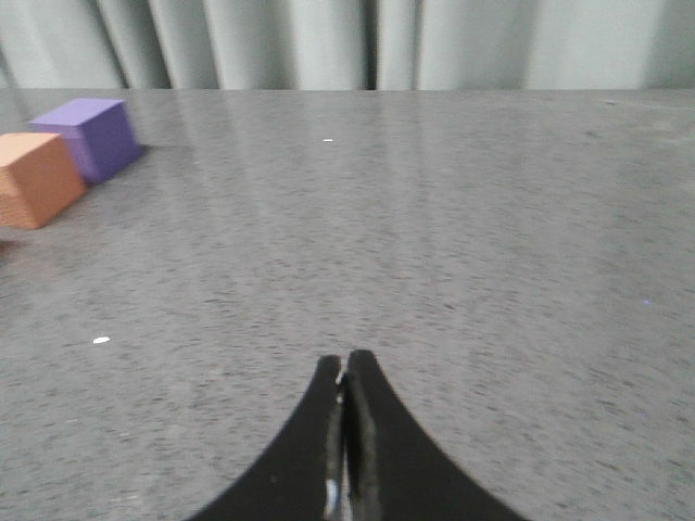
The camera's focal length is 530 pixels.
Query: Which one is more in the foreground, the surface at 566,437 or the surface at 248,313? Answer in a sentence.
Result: Looking at the surface at 566,437 and the surface at 248,313, what sits nearer the lens is the surface at 566,437.
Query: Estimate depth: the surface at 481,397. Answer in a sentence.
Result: Looking through the camera, the surface at 481,397 is about 26.3 centimetres away.
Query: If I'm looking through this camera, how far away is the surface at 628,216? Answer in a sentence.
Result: The surface at 628,216 is at a depth of 37.2 centimetres.
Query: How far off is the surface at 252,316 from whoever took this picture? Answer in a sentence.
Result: The estimated depth of the surface at 252,316 from the camera is 33.1 centimetres.
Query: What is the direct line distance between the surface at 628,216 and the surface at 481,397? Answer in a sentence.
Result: A string stretched from the surface at 628,216 to the surface at 481,397 would measure 19.3 centimetres.
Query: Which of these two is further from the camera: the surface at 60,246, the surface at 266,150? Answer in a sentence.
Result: Measured from the camera, the farther of the surface at 60,246 and the surface at 266,150 is the surface at 266,150.
